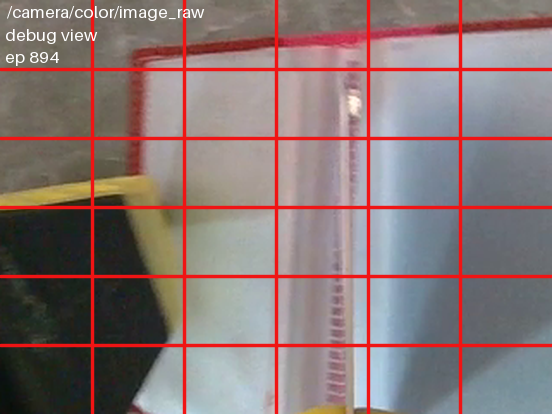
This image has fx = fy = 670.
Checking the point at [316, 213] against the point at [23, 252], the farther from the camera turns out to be the point at [316, 213].
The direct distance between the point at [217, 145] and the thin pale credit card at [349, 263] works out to 2.1 inches.
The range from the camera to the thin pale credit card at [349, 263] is 5.5 inches.
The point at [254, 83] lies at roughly 6.4 inches from the camera.
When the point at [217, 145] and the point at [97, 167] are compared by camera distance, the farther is the point at [97, 167].
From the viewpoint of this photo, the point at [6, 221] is 4.8 inches away.
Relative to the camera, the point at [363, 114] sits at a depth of 5.7 inches.
